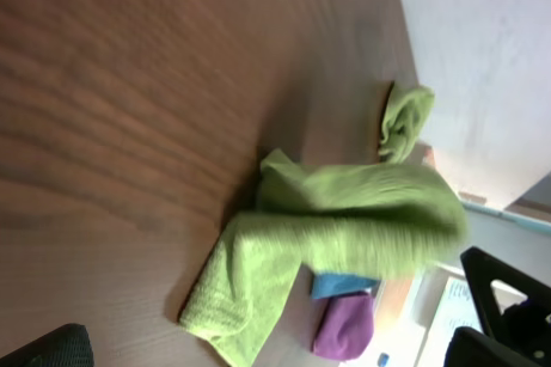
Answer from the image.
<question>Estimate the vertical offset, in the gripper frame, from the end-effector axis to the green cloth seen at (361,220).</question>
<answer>It's 68 millimeters down.</answer>
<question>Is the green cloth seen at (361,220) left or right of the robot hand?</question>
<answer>I'd say right.</answer>
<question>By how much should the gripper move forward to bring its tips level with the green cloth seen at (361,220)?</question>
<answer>194 millimeters forward.</answer>
